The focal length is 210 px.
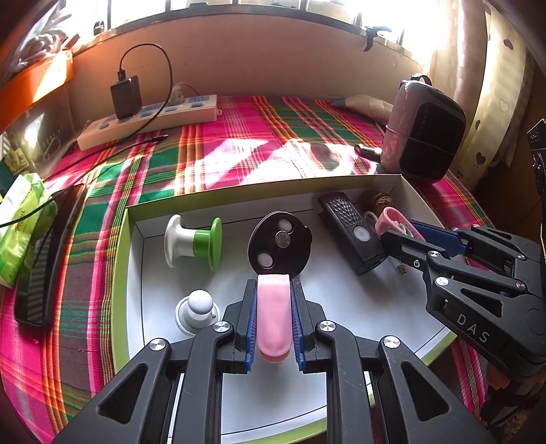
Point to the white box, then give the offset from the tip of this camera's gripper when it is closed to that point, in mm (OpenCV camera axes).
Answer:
[239,190], offset (-23, -63, 10)

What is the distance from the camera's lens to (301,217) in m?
0.171

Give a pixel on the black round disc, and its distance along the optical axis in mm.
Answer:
(280, 244), 128 mm

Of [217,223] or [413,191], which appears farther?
[413,191]

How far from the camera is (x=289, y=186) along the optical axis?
0.151 metres

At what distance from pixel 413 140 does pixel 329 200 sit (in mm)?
148

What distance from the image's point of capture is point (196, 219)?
14.6cm

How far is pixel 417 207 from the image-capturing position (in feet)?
0.542

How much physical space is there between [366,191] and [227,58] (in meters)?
0.388

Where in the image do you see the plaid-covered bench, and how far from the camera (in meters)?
(239, 137), 0.254 meters

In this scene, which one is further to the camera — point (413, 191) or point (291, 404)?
point (413, 191)

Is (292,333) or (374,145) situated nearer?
(292,333)

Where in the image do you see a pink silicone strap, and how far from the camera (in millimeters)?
[274, 314], 97 millimeters

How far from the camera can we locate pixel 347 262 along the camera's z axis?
150 mm

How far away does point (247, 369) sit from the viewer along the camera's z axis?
6.6 centimetres

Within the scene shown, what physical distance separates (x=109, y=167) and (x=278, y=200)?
22.1cm

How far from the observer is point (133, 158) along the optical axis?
21.1 centimetres

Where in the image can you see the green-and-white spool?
(195, 243)

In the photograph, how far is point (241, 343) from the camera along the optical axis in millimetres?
72

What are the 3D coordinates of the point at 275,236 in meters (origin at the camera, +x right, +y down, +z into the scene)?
(0.001, 0.003, 0.128)

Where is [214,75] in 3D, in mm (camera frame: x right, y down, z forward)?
(-122, -325, 337)

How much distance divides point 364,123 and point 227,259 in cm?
38.5
